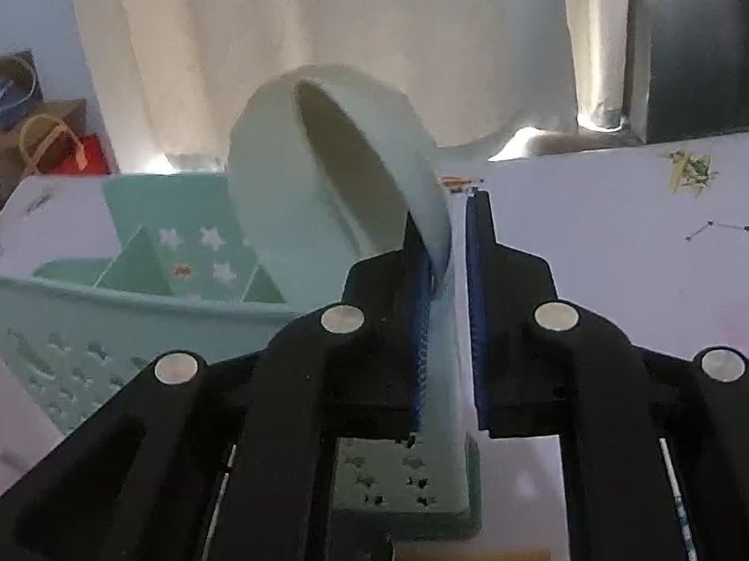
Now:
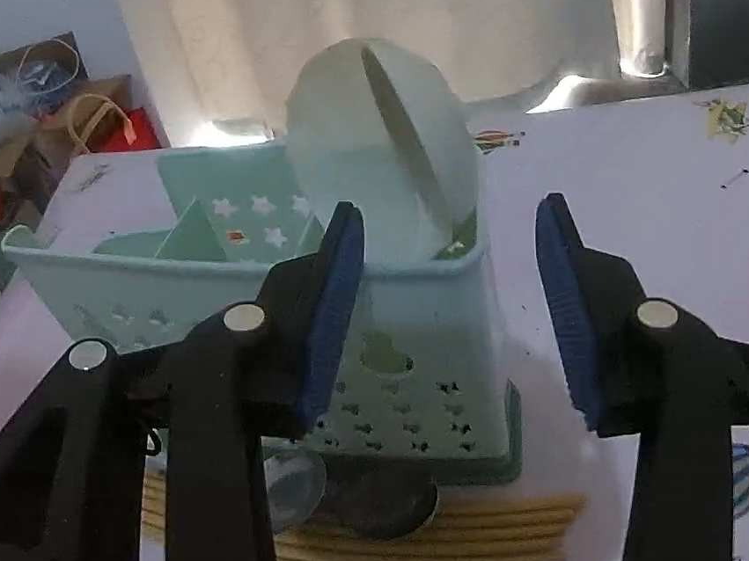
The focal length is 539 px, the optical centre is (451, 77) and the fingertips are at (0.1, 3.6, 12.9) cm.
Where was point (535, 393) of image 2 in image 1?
[494, 446]
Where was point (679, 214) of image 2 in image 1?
[644, 265]
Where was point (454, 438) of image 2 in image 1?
[411, 492]
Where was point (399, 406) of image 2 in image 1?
[352, 458]
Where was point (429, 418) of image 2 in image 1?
[384, 471]
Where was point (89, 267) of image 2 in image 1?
[31, 291]
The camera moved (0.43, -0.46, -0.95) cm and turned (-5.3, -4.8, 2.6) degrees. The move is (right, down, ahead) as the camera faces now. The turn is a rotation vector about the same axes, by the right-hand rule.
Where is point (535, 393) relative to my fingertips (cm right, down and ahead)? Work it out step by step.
Same point in image 1: (494, 446)
Lens distortion: too large to triangulate
Depth ≈ 23.2 cm
Right of the camera ≈ 4.2 cm
Down from the camera ≈ 15.7 cm
Offset = (right, down, depth) − fingertips = (4.2, 15.7, 23.2) − (0.1, 3.6, 12.9) = (4.1, 12.1, 10.3) cm
Between the fingers? no
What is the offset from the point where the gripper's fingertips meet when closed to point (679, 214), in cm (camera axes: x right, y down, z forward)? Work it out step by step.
Same point in image 1: (644, 265)
Lens distortion: too large to triangulate
Depth ≈ 32.4 cm
Right of the camera ≈ 15.1 cm
Down from the camera ≈ 9.1 cm
Offset = (right, down, depth) − fingertips = (15.1, 9.1, 32.4) − (0.1, 3.6, 12.9) = (15.0, 5.5, 19.5) cm
Between the fingers? no
